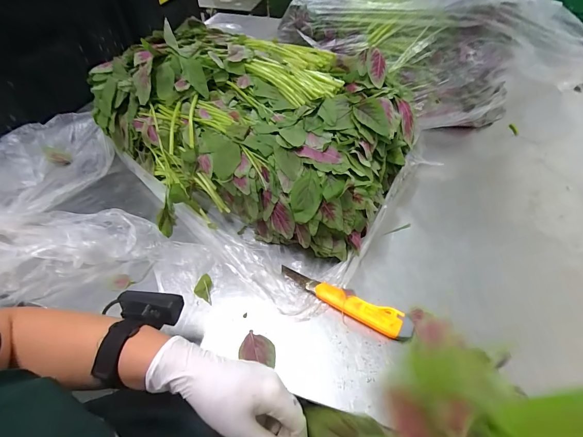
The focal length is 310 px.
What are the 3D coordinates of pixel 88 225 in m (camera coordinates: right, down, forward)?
(-0.363, 0.013, 0.550)

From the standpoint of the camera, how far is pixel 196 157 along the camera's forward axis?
0.511 m

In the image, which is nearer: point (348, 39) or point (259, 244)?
point (259, 244)

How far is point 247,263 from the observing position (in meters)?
0.499

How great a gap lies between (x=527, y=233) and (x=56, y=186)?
0.909m

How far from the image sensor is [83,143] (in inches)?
28.49

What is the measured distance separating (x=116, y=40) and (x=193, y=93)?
1.813 feet

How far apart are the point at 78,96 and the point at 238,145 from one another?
1.716ft

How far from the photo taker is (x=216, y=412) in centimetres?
28.2

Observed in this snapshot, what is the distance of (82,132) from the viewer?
73.0 cm

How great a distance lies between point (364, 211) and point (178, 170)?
1.126ft

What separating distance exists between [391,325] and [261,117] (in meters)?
0.394

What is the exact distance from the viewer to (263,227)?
1.761 ft

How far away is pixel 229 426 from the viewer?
0.921 feet

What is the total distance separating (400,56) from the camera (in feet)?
2.436

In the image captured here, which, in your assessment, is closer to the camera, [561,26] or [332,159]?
[332,159]

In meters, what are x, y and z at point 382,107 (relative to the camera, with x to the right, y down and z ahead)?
(0.152, -0.184, 0.510)

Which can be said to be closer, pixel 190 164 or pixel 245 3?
pixel 190 164

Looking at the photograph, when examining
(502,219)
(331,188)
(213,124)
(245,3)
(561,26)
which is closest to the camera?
(331,188)

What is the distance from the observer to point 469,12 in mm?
689

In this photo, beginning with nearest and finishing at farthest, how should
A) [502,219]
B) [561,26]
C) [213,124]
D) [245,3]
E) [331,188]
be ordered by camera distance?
[331,188] → [213,124] → [502,219] → [561,26] → [245,3]

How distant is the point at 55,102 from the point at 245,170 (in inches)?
22.77

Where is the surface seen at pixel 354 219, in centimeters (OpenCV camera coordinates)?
(9.7, 0.1, 46.9)
